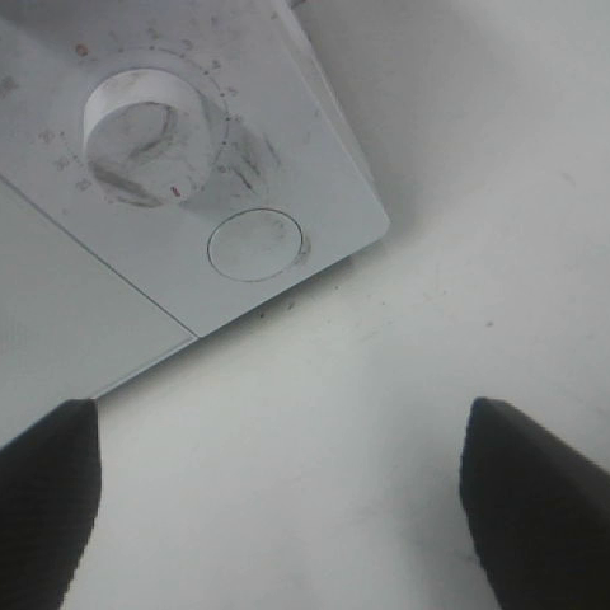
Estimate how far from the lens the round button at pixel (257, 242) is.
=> 23.4 centimetres
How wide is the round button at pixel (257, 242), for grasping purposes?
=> 3.5 centimetres
